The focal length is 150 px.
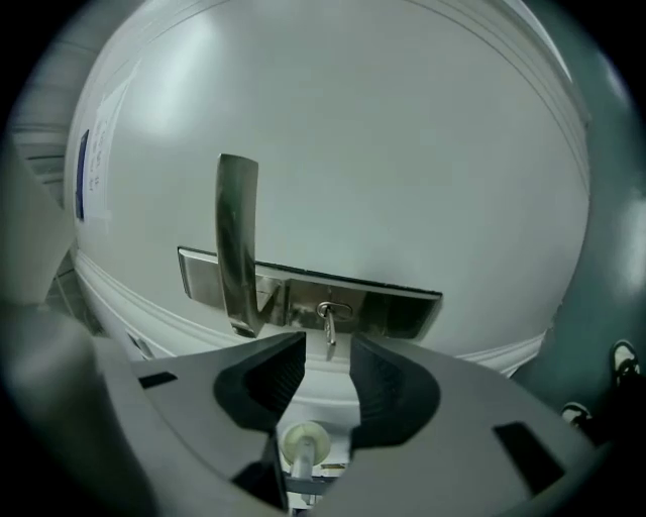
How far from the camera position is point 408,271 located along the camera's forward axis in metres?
0.151

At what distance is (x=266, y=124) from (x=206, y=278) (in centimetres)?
17.8

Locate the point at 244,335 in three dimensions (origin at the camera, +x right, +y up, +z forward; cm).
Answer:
(-7.3, -7.0, 11.9)

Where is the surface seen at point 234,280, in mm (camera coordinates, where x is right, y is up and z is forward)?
(-57, -14, 87)

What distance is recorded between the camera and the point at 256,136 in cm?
11.5

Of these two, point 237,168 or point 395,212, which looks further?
point 395,212

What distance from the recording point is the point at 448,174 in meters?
0.118

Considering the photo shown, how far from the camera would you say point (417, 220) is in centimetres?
13.5

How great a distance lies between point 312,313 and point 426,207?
162 mm

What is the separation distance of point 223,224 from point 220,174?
2.6 cm

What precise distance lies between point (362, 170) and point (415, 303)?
0.489ft

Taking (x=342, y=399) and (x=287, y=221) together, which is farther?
(x=342, y=399)

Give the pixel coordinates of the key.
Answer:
(330, 328)

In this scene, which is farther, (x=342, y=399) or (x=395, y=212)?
(x=342, y=399)

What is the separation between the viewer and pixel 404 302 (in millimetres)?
152

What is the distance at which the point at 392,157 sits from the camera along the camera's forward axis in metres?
0.119

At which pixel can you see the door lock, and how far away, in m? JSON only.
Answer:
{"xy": [404, 309], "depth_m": 0.156}

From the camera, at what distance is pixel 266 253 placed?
0.485 feet

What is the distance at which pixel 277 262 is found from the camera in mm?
149
